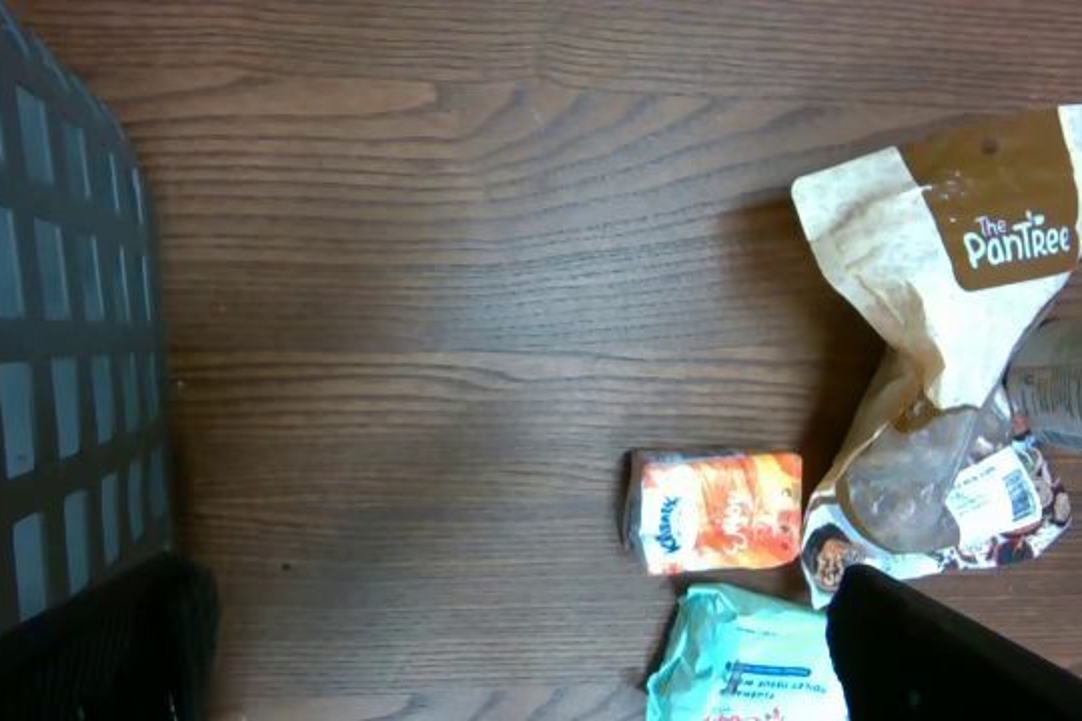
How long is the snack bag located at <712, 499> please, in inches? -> 3.1 inches.
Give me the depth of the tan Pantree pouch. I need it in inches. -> 9.7 inches.
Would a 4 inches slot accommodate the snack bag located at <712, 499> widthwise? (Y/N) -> Y.
